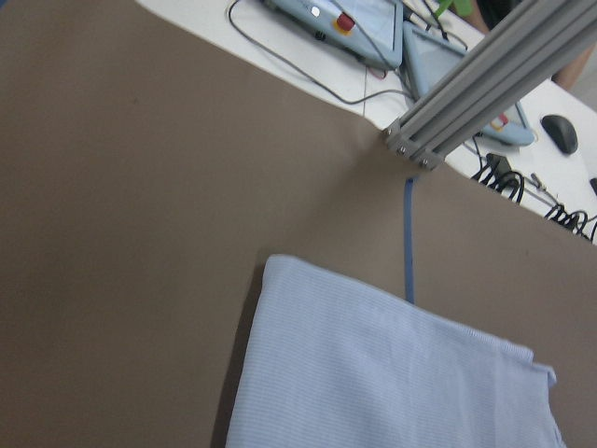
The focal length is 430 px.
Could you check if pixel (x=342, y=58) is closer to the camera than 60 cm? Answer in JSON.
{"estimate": false}
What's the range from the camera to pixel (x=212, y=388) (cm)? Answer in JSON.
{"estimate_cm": 27.4}
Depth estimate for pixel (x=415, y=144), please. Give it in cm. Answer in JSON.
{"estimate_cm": 46.8}
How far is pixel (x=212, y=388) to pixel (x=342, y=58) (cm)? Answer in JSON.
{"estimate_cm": 60.7}
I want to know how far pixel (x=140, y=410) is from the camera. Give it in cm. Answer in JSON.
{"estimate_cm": 24.9}
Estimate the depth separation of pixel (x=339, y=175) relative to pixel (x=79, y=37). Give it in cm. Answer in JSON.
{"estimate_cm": 7.3}
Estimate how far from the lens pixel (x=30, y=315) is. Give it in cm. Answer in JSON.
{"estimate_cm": 24.5}
